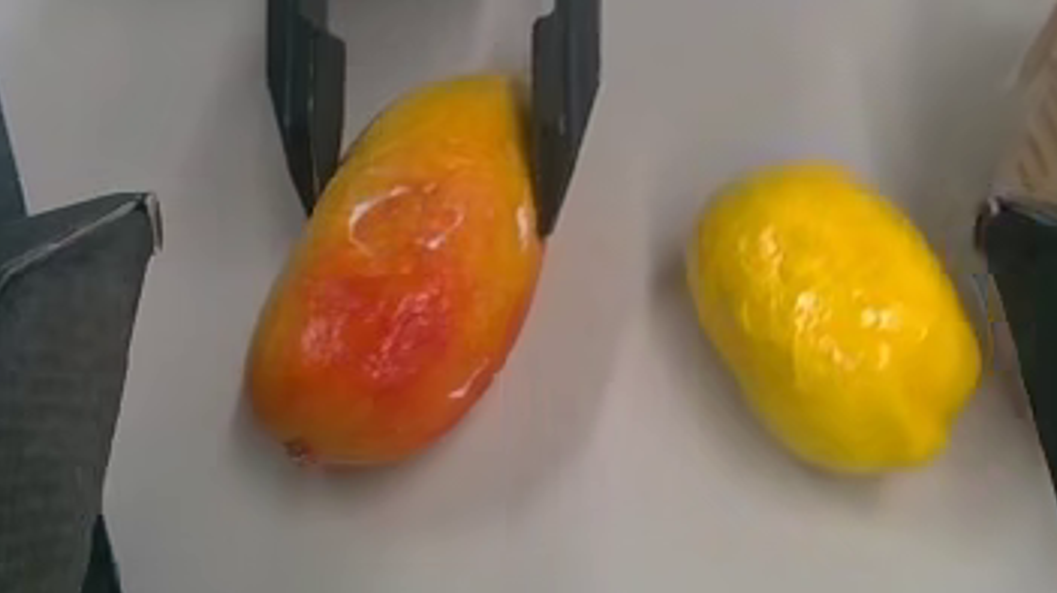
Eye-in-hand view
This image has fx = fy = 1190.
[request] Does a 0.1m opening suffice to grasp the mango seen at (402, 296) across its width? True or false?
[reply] True
